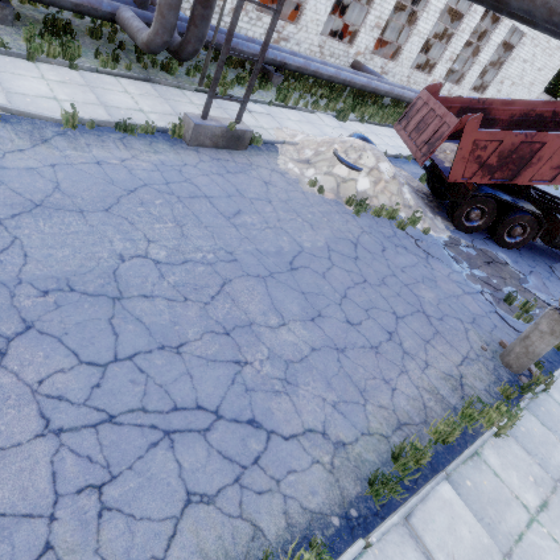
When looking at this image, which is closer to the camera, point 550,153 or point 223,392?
point 223,392

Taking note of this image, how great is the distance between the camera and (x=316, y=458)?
509 centimetres

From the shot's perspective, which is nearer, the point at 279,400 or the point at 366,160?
the point at 279,400

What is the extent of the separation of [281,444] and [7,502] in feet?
8.99

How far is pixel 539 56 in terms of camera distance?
121ft

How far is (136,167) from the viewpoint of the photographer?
8.30 metres

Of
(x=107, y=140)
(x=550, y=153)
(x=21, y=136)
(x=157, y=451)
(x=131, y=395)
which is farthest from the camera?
(x=550, y=153)

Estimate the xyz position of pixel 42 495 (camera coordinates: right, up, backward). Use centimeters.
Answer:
(-206, -187, -369)

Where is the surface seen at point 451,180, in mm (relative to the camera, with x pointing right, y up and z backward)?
(4698, 2763, -11653)

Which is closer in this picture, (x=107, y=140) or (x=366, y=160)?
(x=107, y=140)

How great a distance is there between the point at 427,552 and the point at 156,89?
12198mm

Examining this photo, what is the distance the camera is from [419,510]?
16.6 ft

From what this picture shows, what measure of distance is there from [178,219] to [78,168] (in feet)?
6.67

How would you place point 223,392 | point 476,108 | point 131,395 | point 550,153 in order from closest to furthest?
point 131,395
point 223,392
point 550,153
point 476,108

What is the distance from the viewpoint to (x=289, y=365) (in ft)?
19.8

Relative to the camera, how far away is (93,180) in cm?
738

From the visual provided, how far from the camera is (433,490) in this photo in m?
5.34

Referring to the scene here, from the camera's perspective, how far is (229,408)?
16.7 ft

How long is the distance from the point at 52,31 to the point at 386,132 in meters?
13.7

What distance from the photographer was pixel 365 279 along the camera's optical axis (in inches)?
341

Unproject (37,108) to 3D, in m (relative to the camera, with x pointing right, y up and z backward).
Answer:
(-4.97, 3.51, -8.41)

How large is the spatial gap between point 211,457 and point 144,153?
260 inches

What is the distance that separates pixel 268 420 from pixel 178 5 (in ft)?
34.2
